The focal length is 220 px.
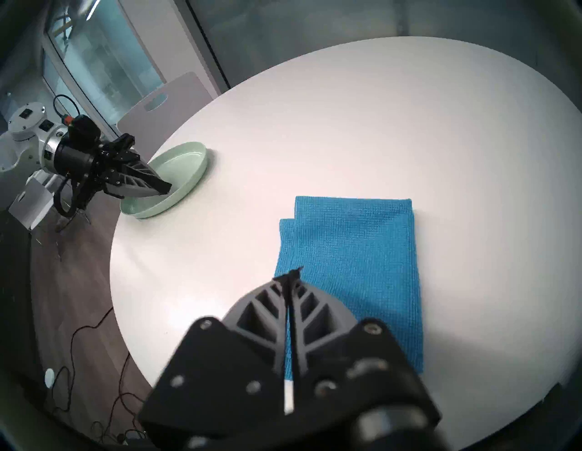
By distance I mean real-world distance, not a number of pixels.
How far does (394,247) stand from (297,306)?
11.1 cm

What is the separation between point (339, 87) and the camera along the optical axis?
0.416m

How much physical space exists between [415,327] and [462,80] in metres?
0.423

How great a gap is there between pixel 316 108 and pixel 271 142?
10.9 cm

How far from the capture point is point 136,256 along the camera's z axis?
0.293 m

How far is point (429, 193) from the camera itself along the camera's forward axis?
209mm

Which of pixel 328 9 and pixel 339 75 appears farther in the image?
pixel 328 9

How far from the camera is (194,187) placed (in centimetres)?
35.2

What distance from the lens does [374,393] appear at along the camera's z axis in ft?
0.158

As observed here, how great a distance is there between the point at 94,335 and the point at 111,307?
0.221 m

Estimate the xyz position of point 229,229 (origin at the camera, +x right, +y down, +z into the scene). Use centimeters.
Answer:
(-7.1, 1.1, 26.6)

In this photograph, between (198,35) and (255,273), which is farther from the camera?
(198,35)

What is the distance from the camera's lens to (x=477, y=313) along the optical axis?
0.439 ft

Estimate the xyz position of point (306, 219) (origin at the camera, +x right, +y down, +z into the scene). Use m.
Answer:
(0.016, 0.000, 0.195)

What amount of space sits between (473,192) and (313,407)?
23.8cm

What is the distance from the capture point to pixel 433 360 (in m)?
0.128

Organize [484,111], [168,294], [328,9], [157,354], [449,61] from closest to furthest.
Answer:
[157,354] < [168,294] < [484,111] < [449,61] < [328,9]

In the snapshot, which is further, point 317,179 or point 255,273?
point 317,179

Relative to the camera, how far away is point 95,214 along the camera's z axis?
2.222 m

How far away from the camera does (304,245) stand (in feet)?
0.667

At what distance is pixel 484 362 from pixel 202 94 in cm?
127.5

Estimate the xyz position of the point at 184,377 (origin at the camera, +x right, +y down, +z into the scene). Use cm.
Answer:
(-2.8, 4.3, 5.4)

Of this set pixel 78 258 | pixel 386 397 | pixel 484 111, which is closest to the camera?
pixel 386 397
